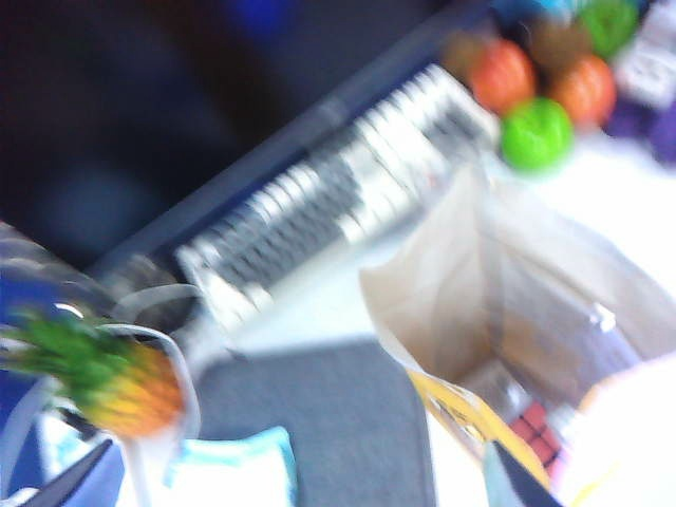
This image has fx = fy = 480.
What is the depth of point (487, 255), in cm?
33.1
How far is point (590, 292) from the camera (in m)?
0.27
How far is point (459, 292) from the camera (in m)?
0.36
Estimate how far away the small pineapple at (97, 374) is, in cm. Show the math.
True span ≈ 19.9 cm
Edges: (10, 337), (180, 411)
Span in pixels = √((180 - 10)² + (411 - 337)²) = 185 px
Distance from the camera = focal length × true span / span in pixels = 480 × 19.9 / 185 = 51.6 cm
